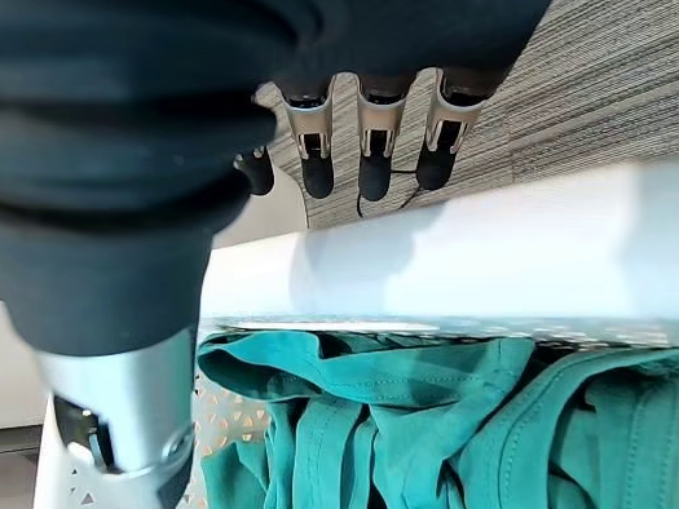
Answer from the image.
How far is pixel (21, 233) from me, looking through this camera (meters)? about 0.049 m
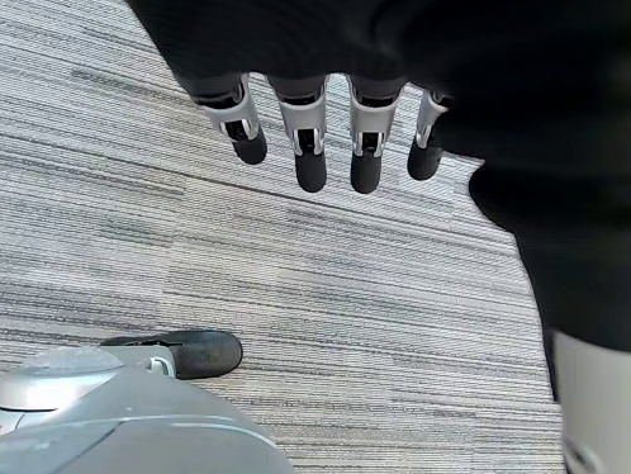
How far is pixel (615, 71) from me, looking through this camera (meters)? about 0.041 m
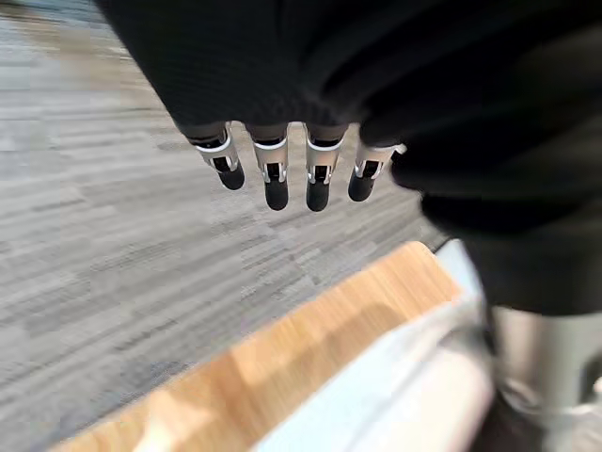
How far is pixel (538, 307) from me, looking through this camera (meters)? about 0.084 m
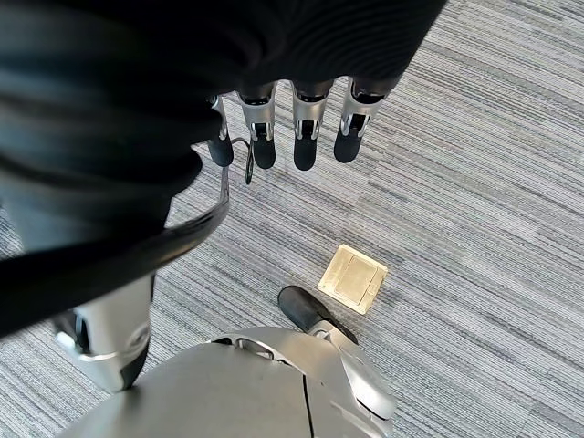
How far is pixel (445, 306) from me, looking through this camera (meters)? about 0.542 m
